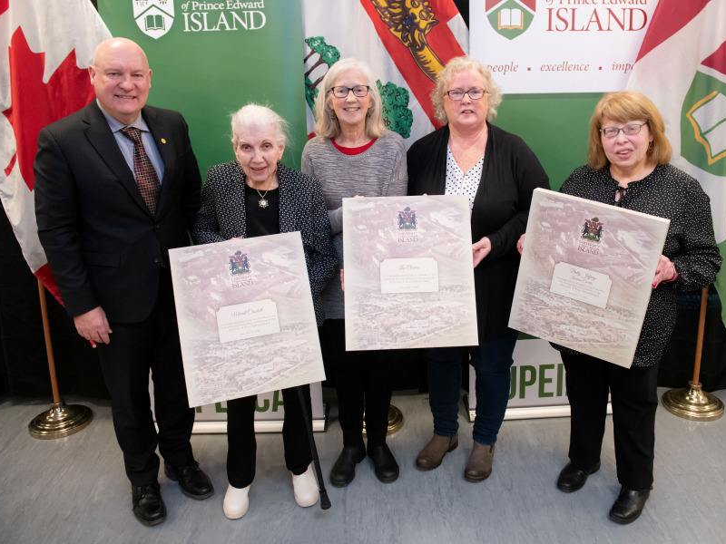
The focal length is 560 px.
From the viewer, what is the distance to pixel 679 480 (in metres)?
2.47

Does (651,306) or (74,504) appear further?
(74,504)

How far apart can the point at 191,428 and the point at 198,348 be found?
30.5 inches

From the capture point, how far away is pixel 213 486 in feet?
8.43

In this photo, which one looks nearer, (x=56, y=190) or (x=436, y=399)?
(x=56, y=190)

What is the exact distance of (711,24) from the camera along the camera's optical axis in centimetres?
263

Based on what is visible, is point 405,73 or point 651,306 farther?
point 405,73

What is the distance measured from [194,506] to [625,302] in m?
1.96

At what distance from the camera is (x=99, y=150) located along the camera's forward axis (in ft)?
6.52

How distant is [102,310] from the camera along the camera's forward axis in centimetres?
210

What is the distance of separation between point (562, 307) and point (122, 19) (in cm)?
237

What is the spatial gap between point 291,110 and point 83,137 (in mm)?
1034

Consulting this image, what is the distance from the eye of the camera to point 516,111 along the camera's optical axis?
279 centimetres

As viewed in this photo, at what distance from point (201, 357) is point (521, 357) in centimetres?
179

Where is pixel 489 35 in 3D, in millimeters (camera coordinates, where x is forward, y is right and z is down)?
(2691, 615, -1148)

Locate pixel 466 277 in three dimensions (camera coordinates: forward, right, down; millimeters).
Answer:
(2082, 387, 22)

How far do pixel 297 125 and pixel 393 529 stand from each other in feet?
6.18

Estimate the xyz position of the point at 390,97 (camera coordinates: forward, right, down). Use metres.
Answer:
(2.83, 0.14, -0.89)

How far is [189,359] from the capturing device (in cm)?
193

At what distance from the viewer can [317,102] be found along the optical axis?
2.25 meters

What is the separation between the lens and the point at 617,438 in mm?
2226
